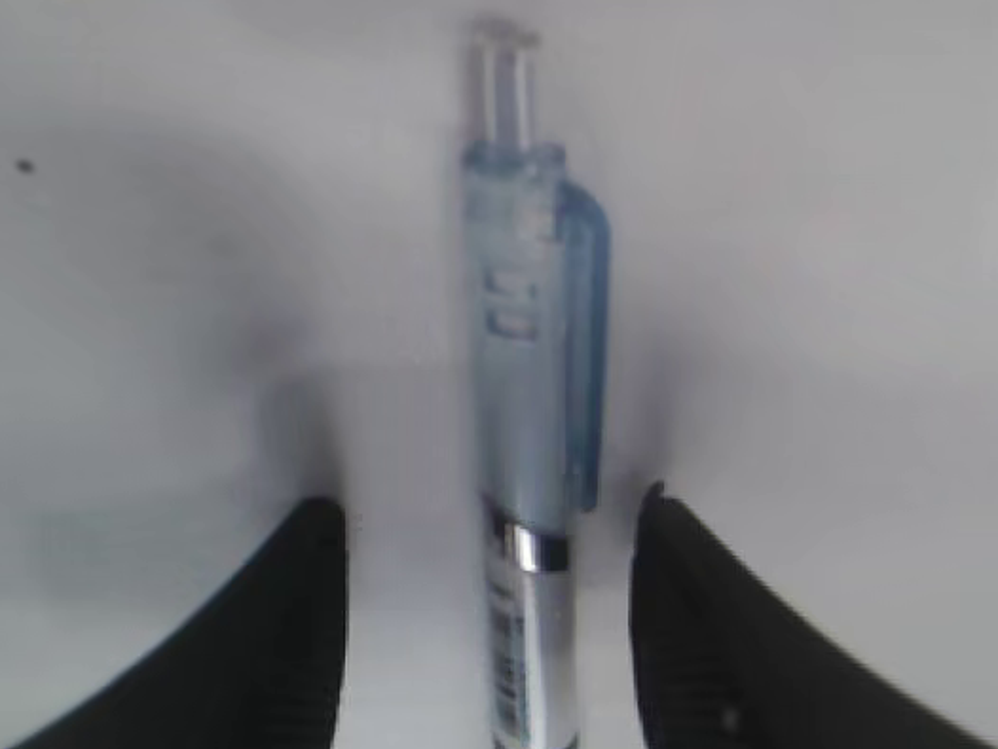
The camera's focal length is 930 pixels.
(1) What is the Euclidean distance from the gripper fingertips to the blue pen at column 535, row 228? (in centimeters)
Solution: Straight-line range from the fingertips to the blue pen: 5.0 cm.
